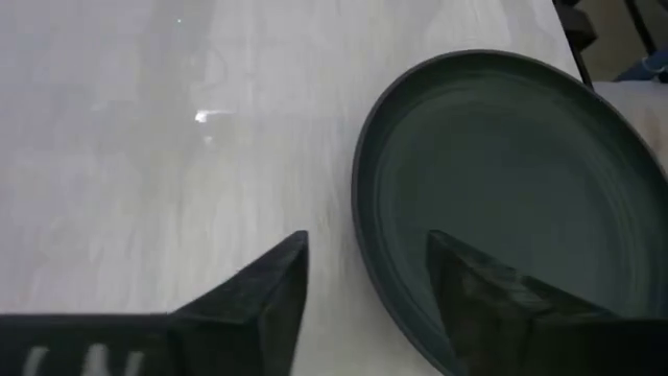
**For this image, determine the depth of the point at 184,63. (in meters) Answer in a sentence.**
The depth of the point at 184,63 is 0.176 meters.

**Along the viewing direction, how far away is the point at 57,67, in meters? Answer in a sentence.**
The range from the camera to the point at 57,67 is 0.161 meters.

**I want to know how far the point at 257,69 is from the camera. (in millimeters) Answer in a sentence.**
The z-distance from the camera to the point at 257,69 is 184 millimeters.

